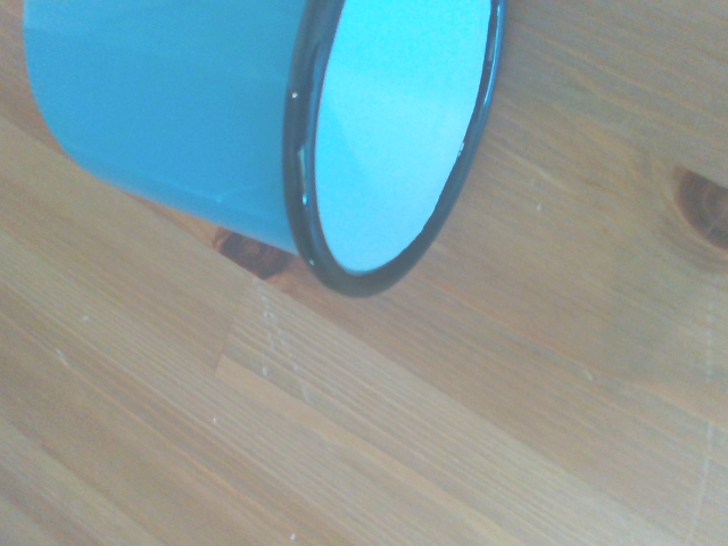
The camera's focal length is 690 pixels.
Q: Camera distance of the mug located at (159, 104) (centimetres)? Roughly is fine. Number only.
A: 13
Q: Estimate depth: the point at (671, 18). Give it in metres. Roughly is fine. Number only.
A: 0.16
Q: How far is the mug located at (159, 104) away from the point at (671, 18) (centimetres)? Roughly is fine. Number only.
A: 12
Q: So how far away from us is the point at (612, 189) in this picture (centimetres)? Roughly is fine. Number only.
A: 18
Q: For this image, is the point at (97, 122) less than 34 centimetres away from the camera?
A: Yep.
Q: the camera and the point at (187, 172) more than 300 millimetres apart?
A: Nope.
